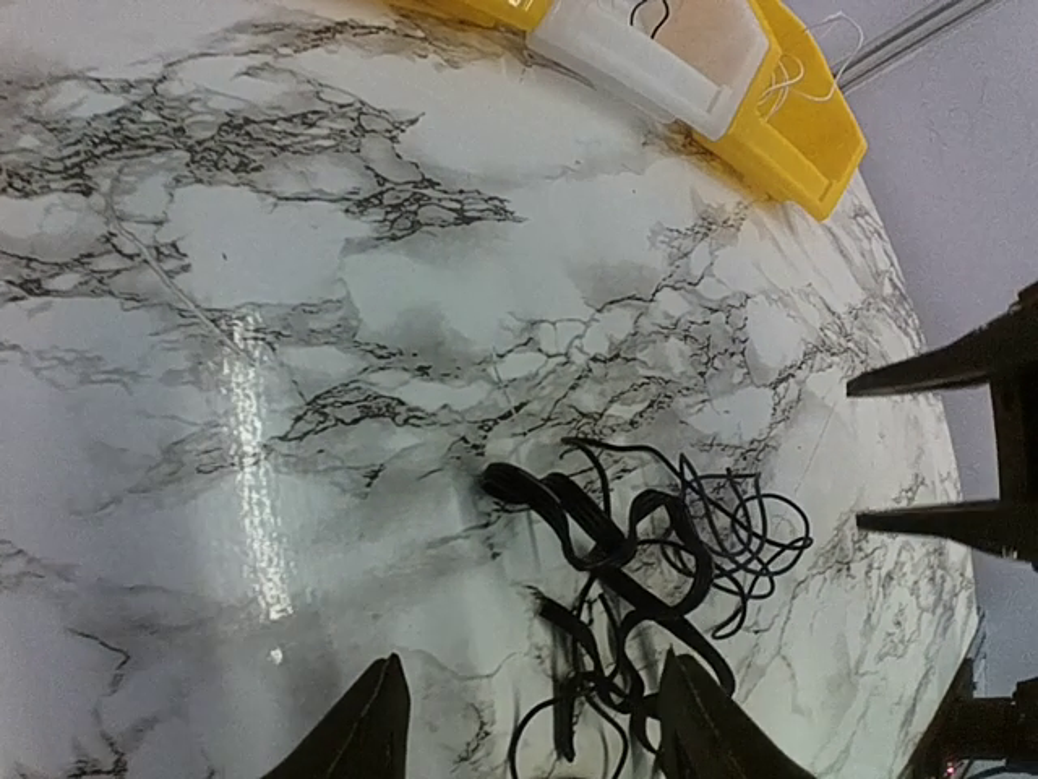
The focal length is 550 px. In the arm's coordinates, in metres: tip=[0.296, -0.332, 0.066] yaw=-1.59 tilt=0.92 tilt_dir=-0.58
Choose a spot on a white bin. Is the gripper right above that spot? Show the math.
White bin: at (641, 62)
Going straight down, the gripper lands at: (416, 647)
Error right in the image ≈ 0.082 m
Error up in the image ≈ 0.247 m
Image right, in the arm's axes = (cos(yaw), sin(yaw)) = (cos(-1.59), sin(-1.59)) = (-0.019, -1.000)
Image up, in the arm's axes = (-sin(yaw), cos(yaw)) = (1.000, -0.019)
Move = error right * image right + error up * image up = 0.082 * (-0.019, -1.000) + 0.247 * (1.000, -0.019) = (0.245, -0.087) m
Goal = tip + move = (0.296, -0.332) + (0.245, -0.087) = (0.541, -0.419) m
Length of the move = sqrt(0.245^2 + (-0.087)^2) = 0.260 m
Lined up (within 0.02 m)? 0.260 >= 0.02, so no
